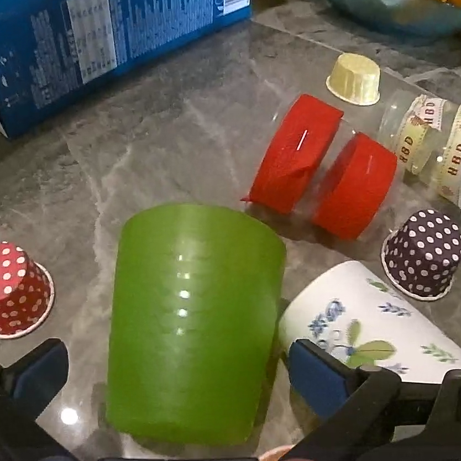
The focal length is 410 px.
Input: left or right: which way does the green plastic cup located at (196,323) go to reach the white flowered paper cup located at (365,334)?
Output: right
Input: Based on the image, is the green plastic cup located at (196,323) less than 3 cm across? True or false?
Output: false
